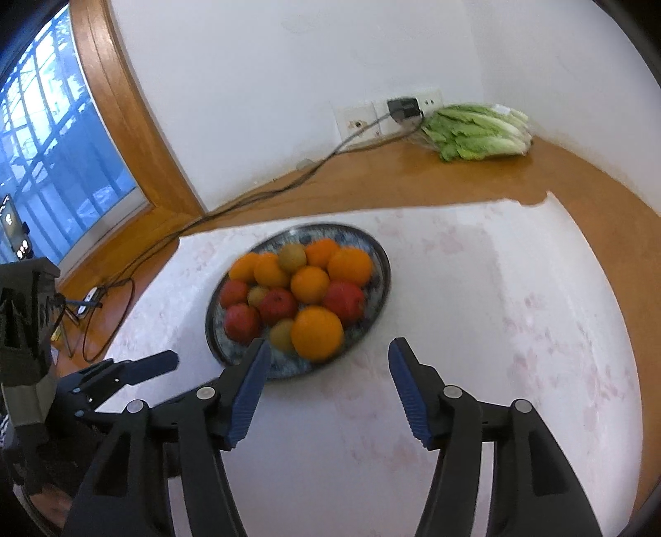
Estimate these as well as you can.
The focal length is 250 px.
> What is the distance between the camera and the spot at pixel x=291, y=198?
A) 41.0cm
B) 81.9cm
A
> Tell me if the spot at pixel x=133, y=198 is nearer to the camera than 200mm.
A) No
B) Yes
A
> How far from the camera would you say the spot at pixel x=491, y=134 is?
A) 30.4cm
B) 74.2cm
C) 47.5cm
A
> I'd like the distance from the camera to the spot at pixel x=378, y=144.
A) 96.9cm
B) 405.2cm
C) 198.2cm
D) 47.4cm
D
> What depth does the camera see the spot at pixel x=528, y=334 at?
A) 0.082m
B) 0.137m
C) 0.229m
B
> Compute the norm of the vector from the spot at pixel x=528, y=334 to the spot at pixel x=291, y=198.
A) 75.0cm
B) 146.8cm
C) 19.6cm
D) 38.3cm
D
